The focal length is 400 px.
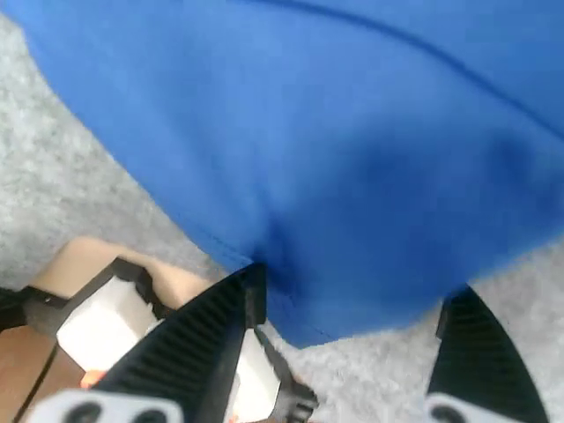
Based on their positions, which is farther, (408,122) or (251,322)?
(251,322)

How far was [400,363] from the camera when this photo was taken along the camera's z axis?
6.48 inches

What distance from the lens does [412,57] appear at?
91 mm

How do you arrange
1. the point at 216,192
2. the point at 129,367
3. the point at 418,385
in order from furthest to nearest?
the point at 418,385
the point at 216,192
the point at 129,367

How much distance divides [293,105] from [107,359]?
0.155 metres

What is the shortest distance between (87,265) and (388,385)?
14.5cm

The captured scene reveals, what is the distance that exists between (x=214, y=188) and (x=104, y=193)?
0.150ft

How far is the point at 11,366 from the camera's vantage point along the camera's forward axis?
23.1 cm

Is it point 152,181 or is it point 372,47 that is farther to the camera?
point 152,181

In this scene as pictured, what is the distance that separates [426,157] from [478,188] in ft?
0.054

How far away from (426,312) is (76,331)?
0.151 metres

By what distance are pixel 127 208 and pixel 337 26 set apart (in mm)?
99

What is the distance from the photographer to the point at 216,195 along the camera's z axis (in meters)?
0.131

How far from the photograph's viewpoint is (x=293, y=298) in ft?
0.497

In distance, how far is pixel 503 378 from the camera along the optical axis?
8.2cm

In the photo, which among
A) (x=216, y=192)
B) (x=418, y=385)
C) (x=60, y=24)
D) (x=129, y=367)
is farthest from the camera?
(x=418, y=385)

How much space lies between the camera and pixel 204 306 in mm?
106

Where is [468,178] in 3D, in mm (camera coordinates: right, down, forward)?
(47, -9, 105)

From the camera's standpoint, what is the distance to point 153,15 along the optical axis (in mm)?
99

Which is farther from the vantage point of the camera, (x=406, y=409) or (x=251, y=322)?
(x=406, y=409)

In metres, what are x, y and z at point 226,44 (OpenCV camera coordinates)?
(-0.016, -0.042, 0.100)

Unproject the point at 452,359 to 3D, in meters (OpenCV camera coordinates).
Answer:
(0.036, 0.033, 0.088)

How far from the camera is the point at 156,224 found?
0.149m
